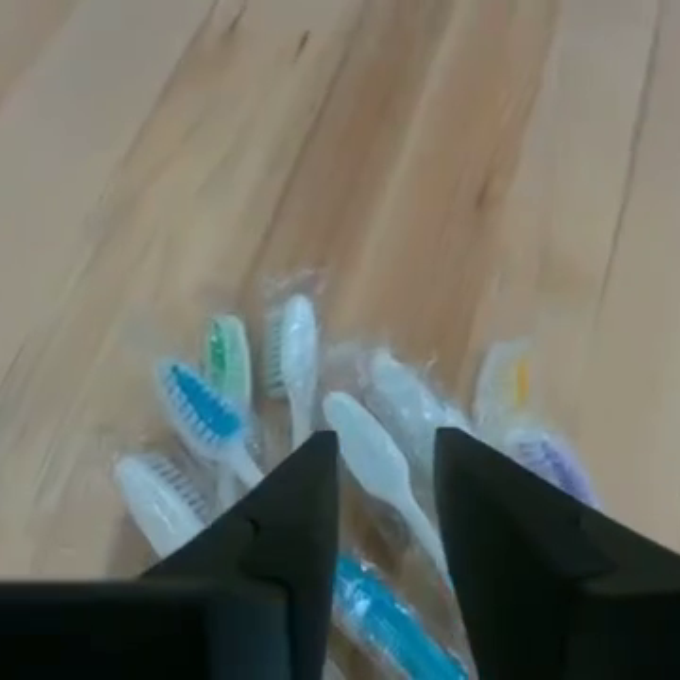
Q1. How far are the tips of the gripper jaws from the brush heads at pixel (299, 350)?
A1. 0.076 m

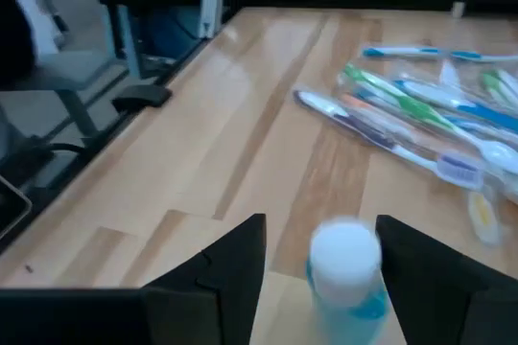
Q2. How far are the tips of the gripper jaws from the white-capped blue bottle at pixel (344, 273)?
A2. 0.025 m

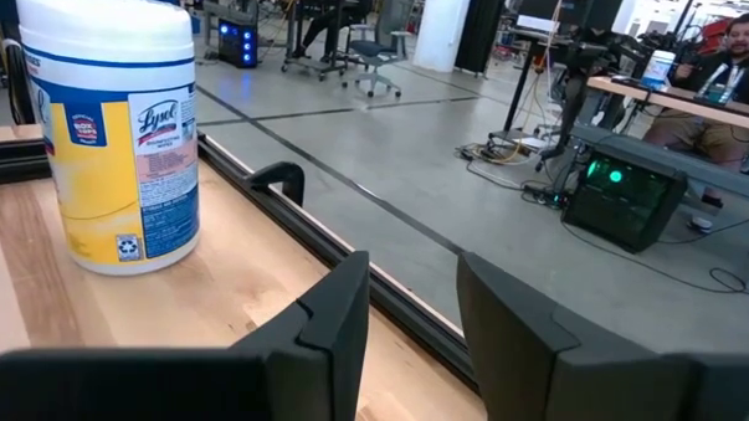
Q3. How far are the tips of the gripper jaws from the tub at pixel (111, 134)?
A3. 0.268 m

